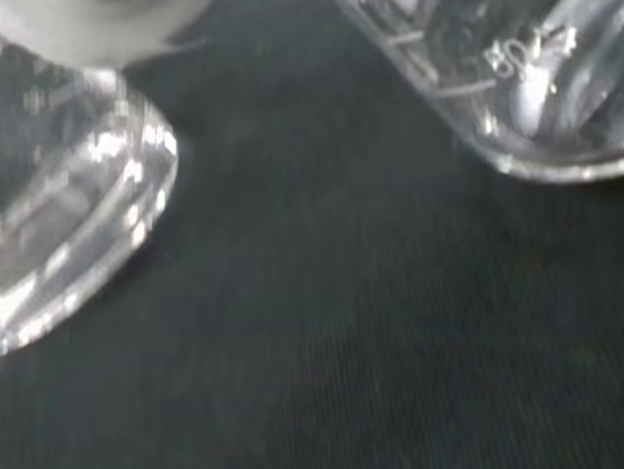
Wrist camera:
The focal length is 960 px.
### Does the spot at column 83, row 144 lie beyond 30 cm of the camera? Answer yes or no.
no

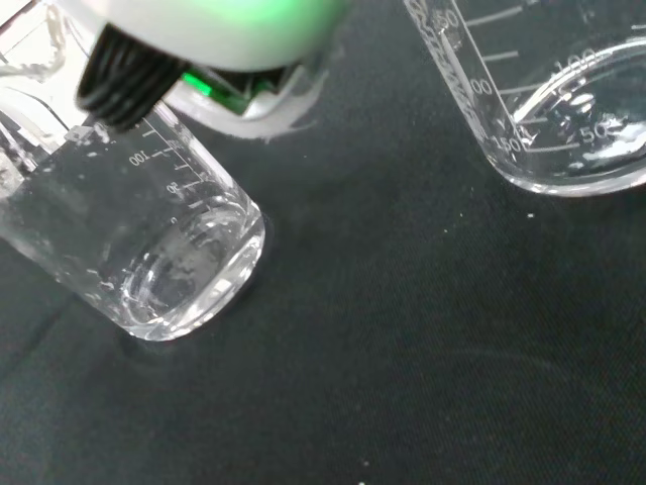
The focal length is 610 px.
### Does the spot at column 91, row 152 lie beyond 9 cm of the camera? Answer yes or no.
yes

